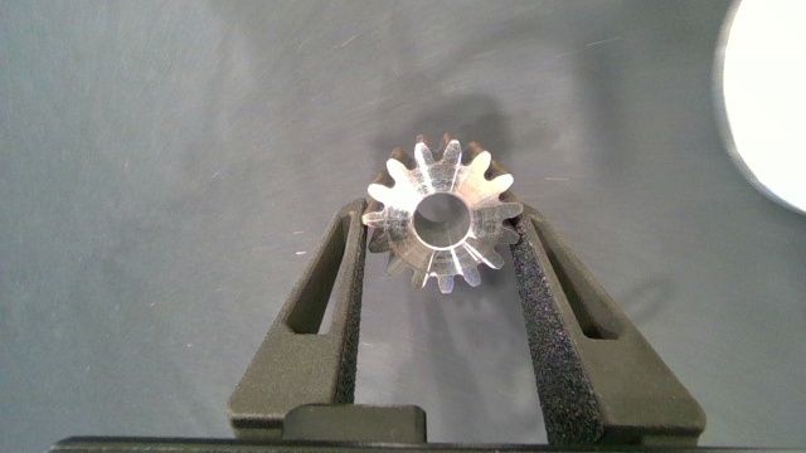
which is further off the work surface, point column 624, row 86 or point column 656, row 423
point column 656, row 423
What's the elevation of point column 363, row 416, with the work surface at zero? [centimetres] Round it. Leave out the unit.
13
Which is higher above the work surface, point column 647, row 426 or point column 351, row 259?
point column 647, row 426
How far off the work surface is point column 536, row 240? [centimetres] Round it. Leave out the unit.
8
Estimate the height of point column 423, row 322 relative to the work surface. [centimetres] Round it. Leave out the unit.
0
